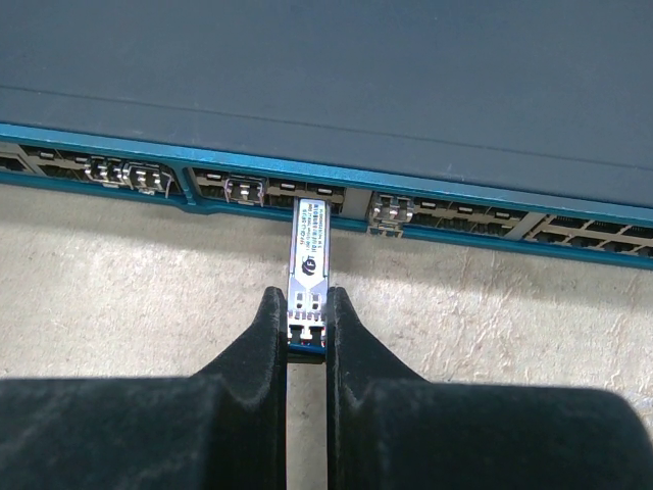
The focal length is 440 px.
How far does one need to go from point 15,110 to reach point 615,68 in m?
0.231

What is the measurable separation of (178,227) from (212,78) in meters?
0.062

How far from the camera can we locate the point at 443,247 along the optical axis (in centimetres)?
19.2

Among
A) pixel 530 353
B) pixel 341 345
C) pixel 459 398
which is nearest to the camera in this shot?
pixel 459 398

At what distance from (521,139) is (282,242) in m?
0.101

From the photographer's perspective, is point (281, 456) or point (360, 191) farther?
point (360, 191)

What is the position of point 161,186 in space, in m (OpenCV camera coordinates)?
(-0.060, -0.021, 0.159)

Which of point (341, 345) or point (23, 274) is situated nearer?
point (341, 345)

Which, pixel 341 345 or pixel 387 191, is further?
pixel 387 191

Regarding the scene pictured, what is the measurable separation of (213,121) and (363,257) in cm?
8.0

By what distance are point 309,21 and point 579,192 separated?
122 millimetres

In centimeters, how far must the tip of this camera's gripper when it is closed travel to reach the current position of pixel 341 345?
5.5

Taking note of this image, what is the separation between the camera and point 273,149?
0.155 metres

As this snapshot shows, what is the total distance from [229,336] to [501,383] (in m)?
0.106

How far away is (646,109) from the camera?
0.573ft

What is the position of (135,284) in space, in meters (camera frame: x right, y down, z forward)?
(-0.077, 0.016, 0.175)

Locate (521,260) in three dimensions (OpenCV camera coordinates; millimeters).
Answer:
(84, 7, 192)

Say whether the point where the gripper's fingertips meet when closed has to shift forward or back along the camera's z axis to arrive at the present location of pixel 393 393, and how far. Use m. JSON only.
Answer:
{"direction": "back", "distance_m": 0.108}

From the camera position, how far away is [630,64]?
0.184 m

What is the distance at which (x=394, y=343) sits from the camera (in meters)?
0.174

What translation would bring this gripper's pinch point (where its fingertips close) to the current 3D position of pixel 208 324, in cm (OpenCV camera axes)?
(-4.0, 0.3, 2.3)

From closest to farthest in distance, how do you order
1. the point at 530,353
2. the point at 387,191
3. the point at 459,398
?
1. the point at 459,398
2. the point at 387,191
3. the point at 530,353

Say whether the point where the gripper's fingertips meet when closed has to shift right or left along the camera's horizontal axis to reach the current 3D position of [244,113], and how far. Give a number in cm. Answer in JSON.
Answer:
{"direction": "left", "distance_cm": 2.4}

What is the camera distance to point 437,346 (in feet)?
0.571

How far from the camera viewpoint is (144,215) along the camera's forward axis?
187mm

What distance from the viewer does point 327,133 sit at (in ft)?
0.524

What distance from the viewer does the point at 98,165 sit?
156 mm
